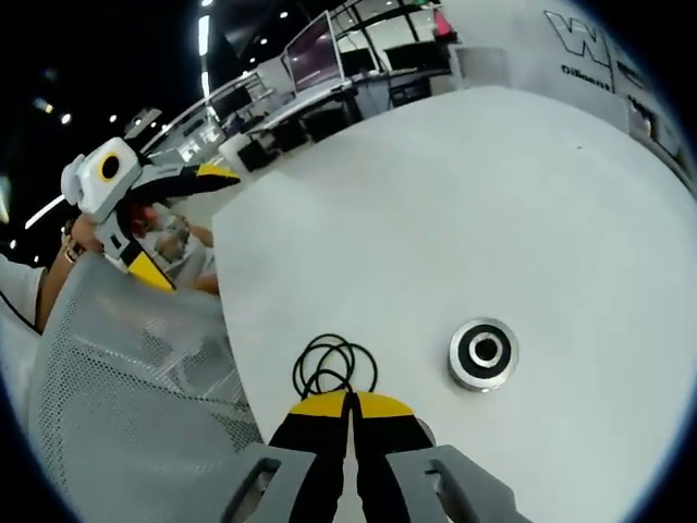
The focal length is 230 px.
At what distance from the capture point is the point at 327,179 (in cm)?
32.6

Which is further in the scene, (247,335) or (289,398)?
(247,335)

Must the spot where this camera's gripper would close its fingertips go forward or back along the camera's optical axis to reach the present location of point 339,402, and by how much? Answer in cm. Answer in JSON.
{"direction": "back", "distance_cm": 3.5}

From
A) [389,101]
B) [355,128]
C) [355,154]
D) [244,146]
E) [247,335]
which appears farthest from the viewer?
[244,146]

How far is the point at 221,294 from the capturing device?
0.801ft

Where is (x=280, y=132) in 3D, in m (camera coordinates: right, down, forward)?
(-1.118, -2.304, 2.982)

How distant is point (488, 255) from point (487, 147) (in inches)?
8.75

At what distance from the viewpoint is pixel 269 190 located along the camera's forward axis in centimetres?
38.6

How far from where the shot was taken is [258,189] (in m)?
0.416

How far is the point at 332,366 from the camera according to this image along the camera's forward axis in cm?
14.9

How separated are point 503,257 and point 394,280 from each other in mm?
92

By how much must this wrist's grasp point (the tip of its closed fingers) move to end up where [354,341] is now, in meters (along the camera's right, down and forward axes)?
(-0.002, -0.018, 0.031)

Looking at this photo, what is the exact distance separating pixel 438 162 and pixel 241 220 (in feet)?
1.045

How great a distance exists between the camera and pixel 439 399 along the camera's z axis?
0.114 metres

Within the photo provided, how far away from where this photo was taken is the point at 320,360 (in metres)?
0.154

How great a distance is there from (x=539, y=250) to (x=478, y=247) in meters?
0.057

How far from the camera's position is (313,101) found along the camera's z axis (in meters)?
0.432

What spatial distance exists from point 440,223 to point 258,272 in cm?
19.5

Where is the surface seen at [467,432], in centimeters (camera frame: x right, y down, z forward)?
(6.5, 8.6, 9.6)

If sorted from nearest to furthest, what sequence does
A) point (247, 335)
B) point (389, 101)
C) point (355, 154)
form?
1. point (247, 335)
2. point (355, 154)
3. point (389, 101)

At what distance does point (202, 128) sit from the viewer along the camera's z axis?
341.1 centimetres

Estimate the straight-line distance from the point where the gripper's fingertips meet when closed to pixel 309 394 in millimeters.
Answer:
40

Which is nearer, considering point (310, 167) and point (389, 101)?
point (310, 167)

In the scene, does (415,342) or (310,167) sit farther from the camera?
(310,167)

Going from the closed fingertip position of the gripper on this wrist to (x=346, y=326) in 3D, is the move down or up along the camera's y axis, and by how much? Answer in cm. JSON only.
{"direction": "up", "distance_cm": 2.7}

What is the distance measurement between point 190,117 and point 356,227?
18.883 feet

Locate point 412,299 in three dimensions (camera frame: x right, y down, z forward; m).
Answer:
(0.044, 0.015, 0.161)
